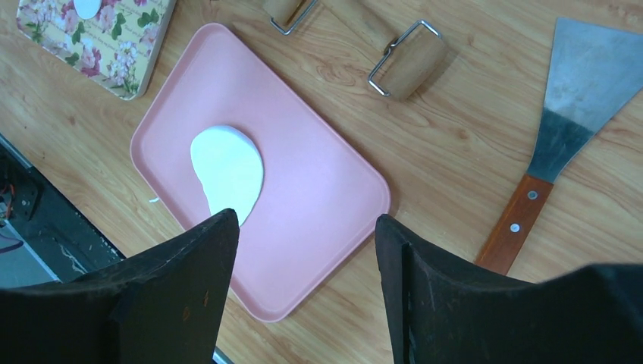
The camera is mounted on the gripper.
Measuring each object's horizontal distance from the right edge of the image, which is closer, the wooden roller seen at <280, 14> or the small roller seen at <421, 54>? The small roller
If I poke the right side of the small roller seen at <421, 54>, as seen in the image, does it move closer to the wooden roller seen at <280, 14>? Yes
